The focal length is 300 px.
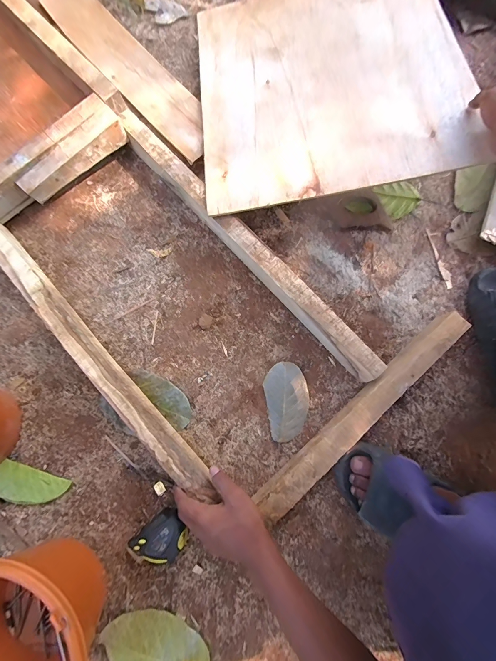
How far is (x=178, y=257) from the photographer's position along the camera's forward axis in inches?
23.49

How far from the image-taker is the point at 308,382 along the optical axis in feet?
1.820

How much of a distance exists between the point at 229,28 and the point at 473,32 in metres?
0.571

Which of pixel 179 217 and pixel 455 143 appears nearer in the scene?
pixel 455 143

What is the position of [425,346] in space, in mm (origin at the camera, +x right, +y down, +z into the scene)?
(308, 27, 526)

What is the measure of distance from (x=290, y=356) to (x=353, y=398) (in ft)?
0.431

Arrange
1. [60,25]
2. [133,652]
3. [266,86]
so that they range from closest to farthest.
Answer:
[133,652]
[266,86]
[60,25]

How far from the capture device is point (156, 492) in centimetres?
51.4

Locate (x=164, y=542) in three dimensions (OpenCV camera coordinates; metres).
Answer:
(-0.127, 0.323, 0.464)

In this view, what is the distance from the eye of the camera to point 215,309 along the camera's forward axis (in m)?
0.580

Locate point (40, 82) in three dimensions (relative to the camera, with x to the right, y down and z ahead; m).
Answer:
(-0.433, -0.520, 0.637)

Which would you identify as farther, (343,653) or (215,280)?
(215,280)

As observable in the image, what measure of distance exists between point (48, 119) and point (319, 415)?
79.7 centimetres

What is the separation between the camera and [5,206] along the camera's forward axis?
0.566m

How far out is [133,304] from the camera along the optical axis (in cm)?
57.9

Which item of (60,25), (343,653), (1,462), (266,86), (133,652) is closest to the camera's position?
(343,653)

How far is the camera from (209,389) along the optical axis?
551mm

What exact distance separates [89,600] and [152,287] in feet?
1.764

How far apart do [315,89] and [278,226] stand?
26.3cm

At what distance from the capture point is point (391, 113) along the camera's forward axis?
53.8cm

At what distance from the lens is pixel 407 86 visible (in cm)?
54.9

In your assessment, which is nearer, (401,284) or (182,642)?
(182,642)

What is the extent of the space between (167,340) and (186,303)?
79 mm
